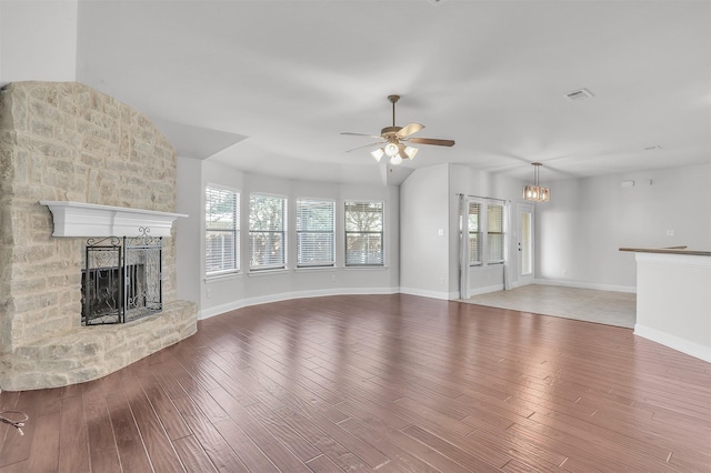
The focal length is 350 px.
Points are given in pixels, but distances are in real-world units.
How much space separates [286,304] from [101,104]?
4130 millimetres

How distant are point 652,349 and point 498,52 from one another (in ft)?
12.3

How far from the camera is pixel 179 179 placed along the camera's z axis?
510cm

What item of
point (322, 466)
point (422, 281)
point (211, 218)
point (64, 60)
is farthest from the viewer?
point (422, 281)

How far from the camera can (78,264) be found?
3510 mm

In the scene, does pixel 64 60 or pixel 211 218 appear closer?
pixel 64 60

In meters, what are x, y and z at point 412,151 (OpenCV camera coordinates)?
(0.63, -0.94, 3.91)

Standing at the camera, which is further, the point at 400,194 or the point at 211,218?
the point at 400,194

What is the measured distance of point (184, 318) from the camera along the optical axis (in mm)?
4406

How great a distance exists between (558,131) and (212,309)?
573 cm

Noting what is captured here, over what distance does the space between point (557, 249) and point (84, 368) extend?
9.67 meters

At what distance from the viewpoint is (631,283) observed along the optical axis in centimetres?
788

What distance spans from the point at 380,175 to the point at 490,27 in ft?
16.5

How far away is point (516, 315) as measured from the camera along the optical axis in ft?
18.8

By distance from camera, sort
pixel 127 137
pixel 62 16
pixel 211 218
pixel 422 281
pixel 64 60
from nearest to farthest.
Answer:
1. pixel 62 16
2. pixel 64 60
3. pixel 127 137
4. pixel 211 218
5. pixel 422 281

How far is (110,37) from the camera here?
2600 millimetres

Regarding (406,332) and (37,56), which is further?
(406,332)

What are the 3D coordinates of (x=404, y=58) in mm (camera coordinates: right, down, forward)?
(401, -1445, 2861)

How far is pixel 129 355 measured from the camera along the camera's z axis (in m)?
3.55

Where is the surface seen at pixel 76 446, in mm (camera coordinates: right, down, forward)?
(-1703, 1283, 2152)

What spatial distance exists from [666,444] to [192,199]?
5.61 m

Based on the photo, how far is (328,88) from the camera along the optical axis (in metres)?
3.44

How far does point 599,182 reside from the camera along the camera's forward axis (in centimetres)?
834
